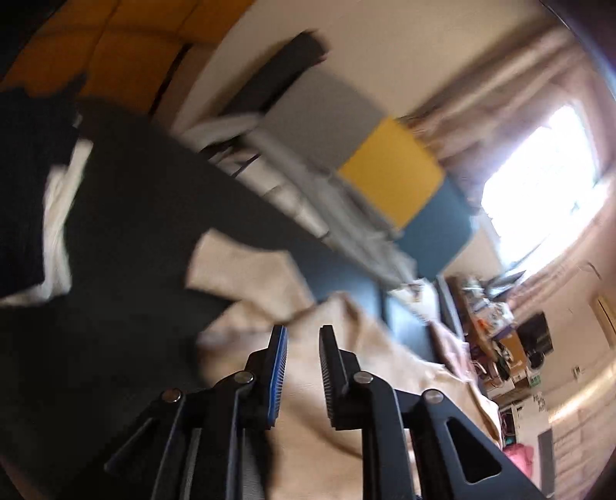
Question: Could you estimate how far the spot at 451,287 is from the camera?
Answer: 142.8 cm

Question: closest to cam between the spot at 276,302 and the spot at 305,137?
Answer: the spot at 276,302

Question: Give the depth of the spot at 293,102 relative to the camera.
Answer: 75.7 cm

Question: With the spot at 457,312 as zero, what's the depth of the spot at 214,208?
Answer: -99.4 cm

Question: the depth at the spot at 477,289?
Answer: 128.7 cm

